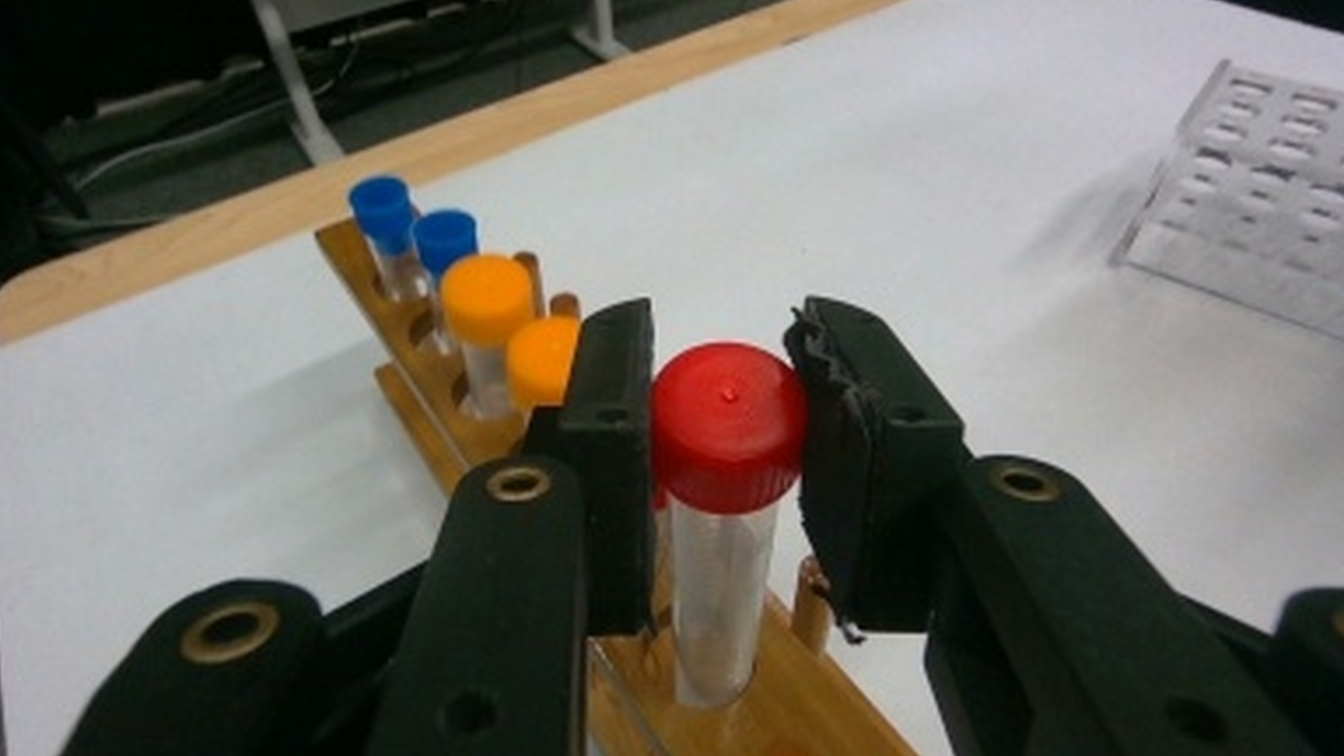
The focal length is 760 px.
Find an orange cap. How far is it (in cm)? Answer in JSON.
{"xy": [488, 281], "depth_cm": 17.6}
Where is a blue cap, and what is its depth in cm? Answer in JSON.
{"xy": [379, 194], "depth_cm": 21.8}
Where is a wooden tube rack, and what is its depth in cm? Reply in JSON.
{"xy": [799, 715], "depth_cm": 14.5}
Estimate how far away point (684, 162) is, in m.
0.442
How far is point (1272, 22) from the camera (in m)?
0.538
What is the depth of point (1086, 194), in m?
0.404
